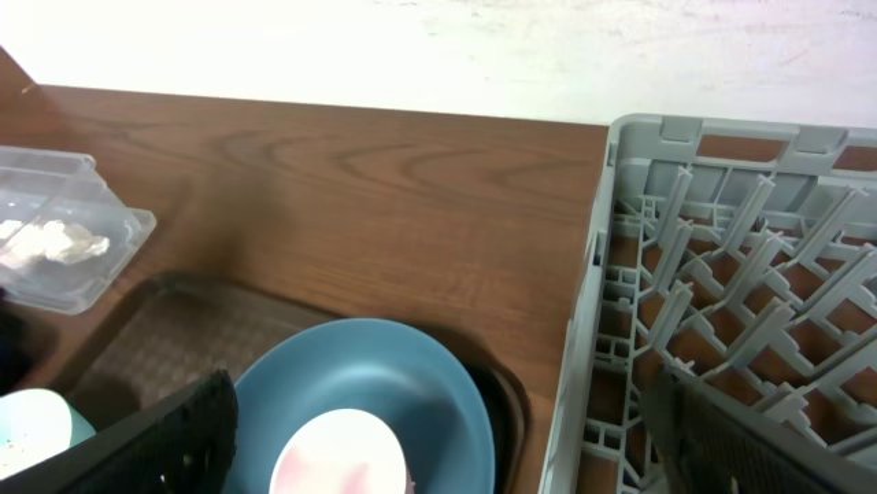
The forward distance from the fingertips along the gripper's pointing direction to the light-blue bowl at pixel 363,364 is 209 mm.
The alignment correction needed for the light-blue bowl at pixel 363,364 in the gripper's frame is 57 mm left and 161 mm down.
